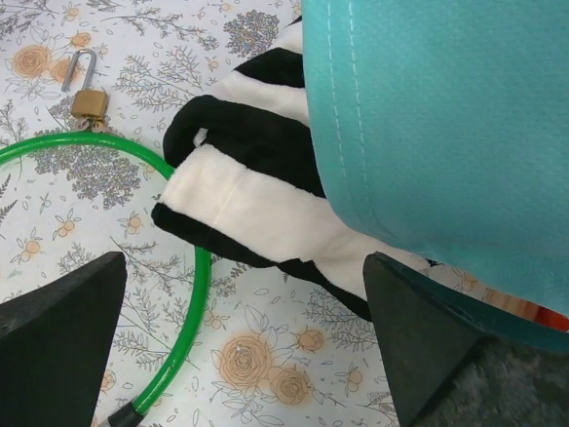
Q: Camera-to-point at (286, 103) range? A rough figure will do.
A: 13 in
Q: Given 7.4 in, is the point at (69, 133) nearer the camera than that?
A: No
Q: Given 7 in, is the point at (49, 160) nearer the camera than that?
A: No
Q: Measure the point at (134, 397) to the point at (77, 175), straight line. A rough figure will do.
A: 8 in
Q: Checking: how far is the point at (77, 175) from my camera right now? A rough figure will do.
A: 15 in
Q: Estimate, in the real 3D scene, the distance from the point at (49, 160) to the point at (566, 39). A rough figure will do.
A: 16 in
